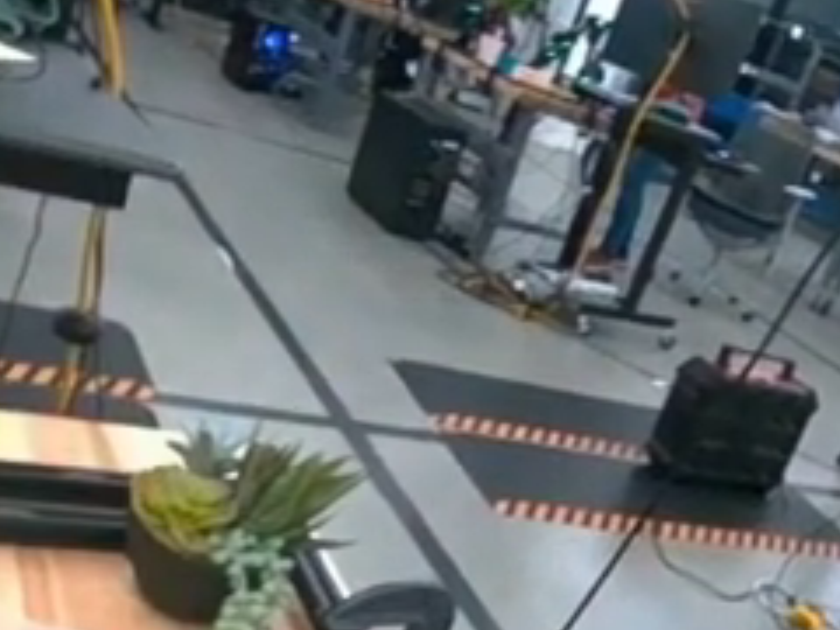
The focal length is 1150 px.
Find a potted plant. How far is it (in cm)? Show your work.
Pixel: (225, 509)
Edges: (167, 613), (268, 441)
Size in pixels = sqrt((268 - 167)**2 + (613 - 441)**2) = 199 px
Real size ~ 12.1 cm
Distance = focal length * real size / size in pixels = 1150 * 12.1 / 199 = 69.9 cm
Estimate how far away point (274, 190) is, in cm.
516.3
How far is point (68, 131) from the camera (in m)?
1.089
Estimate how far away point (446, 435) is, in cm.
343.5
